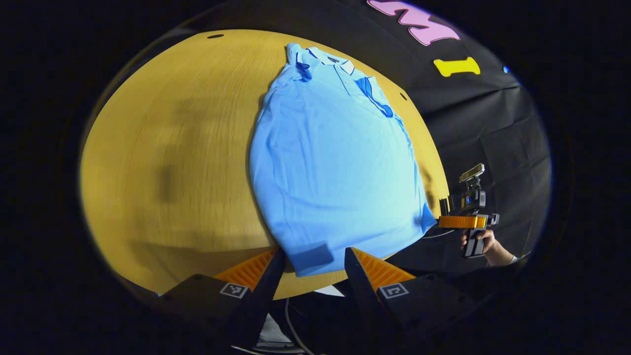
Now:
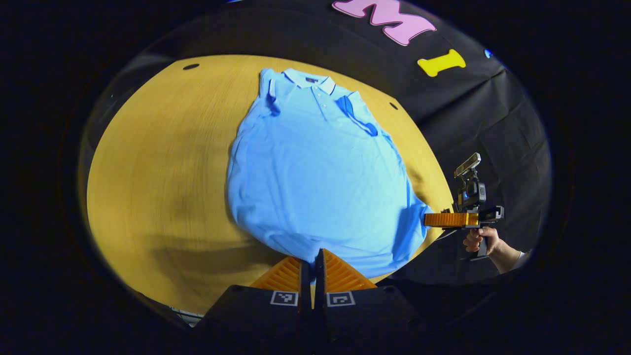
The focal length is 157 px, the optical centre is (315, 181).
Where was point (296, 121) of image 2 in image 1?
[323, 89]
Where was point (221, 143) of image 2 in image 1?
[251, 95]
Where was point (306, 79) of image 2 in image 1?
[328, 58]
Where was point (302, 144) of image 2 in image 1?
[330, 109]
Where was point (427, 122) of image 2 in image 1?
[432, 116]
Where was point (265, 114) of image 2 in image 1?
[296, 78]
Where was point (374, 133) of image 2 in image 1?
[389, 114]
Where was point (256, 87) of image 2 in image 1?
[284, 56]
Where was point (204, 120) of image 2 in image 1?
[234, 74]
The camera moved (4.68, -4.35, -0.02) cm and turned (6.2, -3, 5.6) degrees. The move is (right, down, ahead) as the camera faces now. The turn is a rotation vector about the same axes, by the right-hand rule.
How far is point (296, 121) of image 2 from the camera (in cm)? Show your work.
In image 1: (323, 89)
Lens distortion: too large to triangulate
Estimated depth ≈ 27.4 cm
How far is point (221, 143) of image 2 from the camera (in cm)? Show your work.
In image 1: (251, 95)
Lens distortion: too large to triangulate
Estimated depth ≈ 19.3 cm
